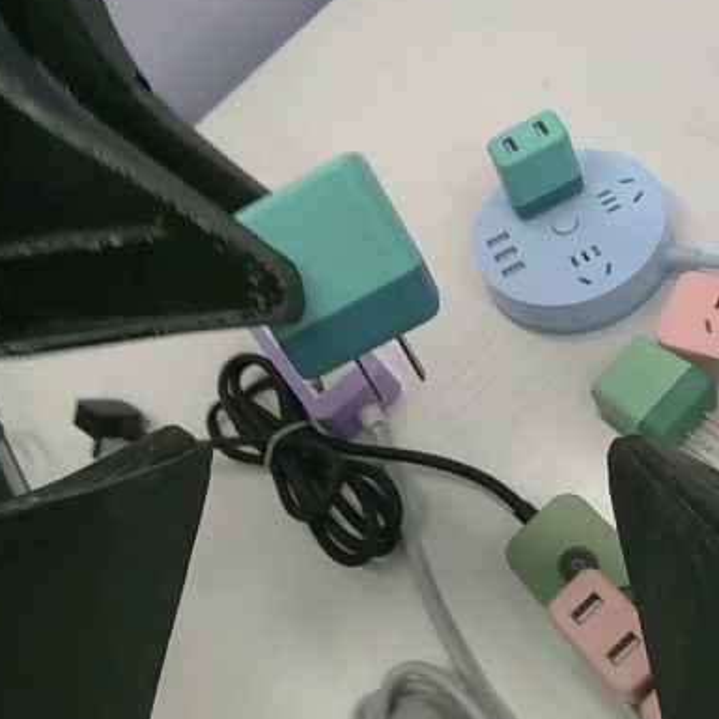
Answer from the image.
If objects in the photo were listed from top to bottom, which of the purple power strip or the round blue socket hub would come later?
[A] the round blue socket hub
[B] the purple power strip
B
Shove the round blue socket hub toward the purple power strip: does it go right or left in this picture?
[A] right
[B] left
B
If the purple power strip should be pushed away from the round blue socket hub, do the fingers go on its left or right side in the camera image?
[A] right
[B] left
A
Suppose the lens faces south horizontally: is the teal plug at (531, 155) more to the west or east of the image centre?
[A] west
[B] east
A
